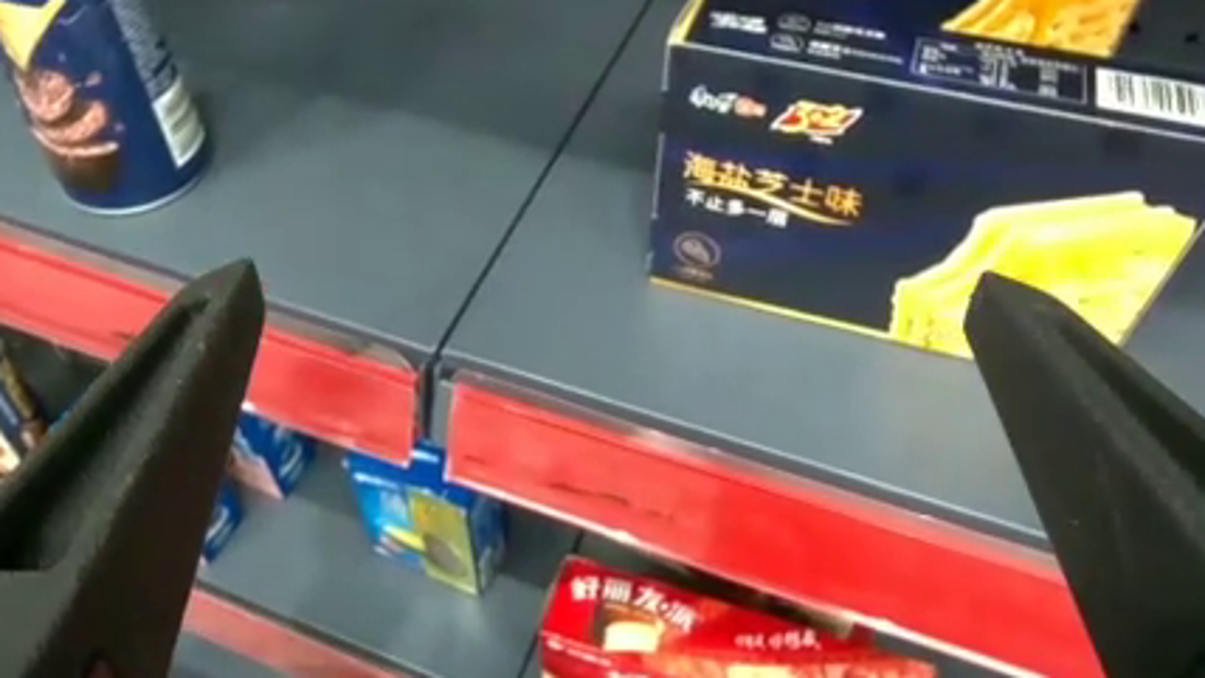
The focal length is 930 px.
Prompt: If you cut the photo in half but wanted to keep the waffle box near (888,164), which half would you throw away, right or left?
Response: left

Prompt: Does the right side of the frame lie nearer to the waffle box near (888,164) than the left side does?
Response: yes

